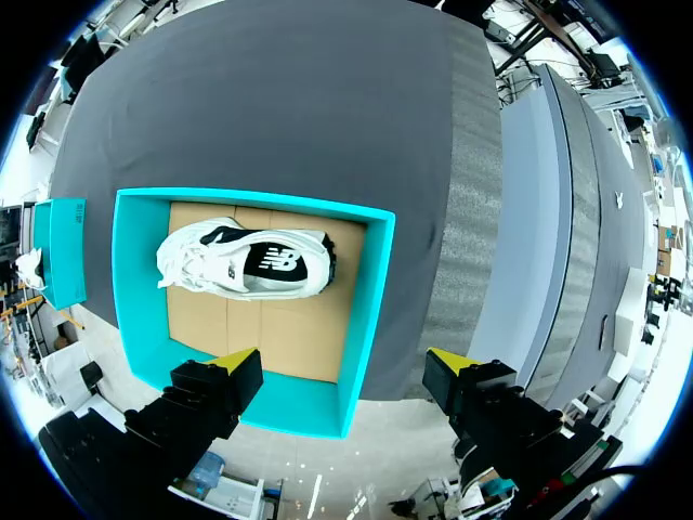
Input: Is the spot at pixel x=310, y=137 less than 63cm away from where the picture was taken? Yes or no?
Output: yes
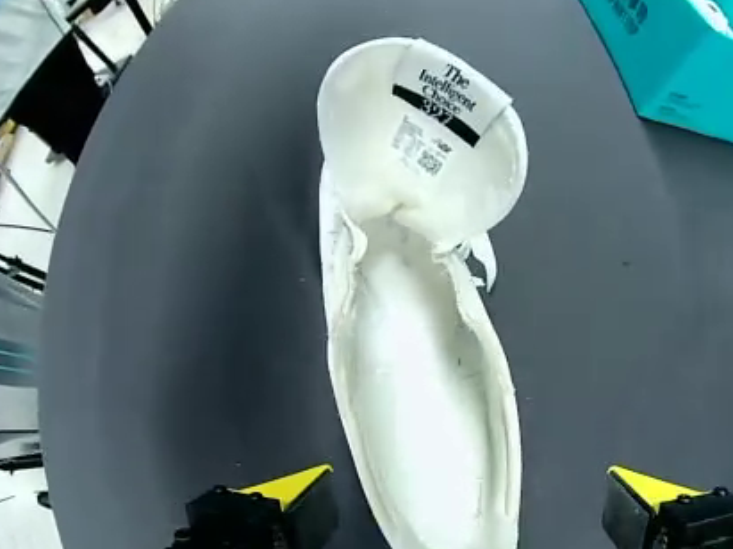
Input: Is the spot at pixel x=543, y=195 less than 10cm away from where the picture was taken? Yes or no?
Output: no
